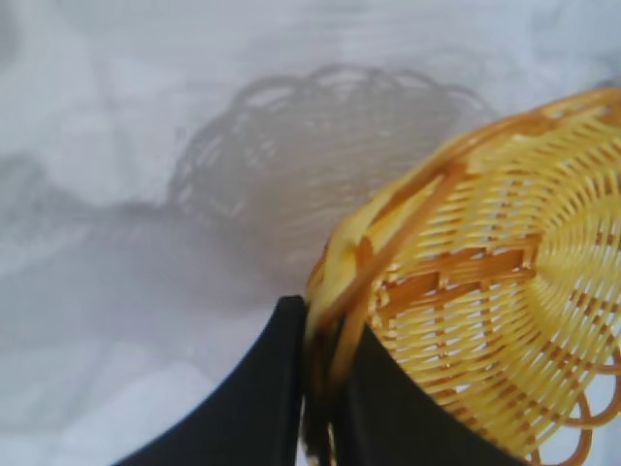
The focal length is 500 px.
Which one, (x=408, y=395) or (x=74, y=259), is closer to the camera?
(x=408, y=395)

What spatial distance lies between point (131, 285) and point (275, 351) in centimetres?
9.8

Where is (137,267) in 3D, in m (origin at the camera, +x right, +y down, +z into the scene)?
(-0.062, 0.016, 0.173)

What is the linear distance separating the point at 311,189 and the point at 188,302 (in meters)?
0.068

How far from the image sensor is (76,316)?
16.4 centimetres

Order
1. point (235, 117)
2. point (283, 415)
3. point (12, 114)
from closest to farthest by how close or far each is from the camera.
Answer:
point (283, 415), point (12, 114), point (235, 117)

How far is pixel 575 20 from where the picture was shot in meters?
0.294

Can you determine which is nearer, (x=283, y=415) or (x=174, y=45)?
(x=283, y=415)

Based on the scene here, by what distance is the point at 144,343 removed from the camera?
18.0 centimetres

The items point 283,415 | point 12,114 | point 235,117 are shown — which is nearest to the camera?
point 283,415

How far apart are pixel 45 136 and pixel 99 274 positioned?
1.84 inches

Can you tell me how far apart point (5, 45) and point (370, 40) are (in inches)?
5.29

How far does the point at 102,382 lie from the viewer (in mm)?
173

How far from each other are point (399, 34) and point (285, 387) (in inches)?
7.20

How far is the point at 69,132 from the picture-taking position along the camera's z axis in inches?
6.04

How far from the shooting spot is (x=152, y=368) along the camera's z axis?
18.4cm

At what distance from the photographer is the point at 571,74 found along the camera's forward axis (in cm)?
29.9

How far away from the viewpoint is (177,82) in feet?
0.557

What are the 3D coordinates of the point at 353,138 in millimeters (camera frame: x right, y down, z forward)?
(16, -36, 218)

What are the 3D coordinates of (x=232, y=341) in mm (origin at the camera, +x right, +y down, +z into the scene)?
(-34, 49, 203)

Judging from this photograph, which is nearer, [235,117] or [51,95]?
[51,95]

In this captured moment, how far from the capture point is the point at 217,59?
0.177 metres

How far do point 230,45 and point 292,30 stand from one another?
0.089ft
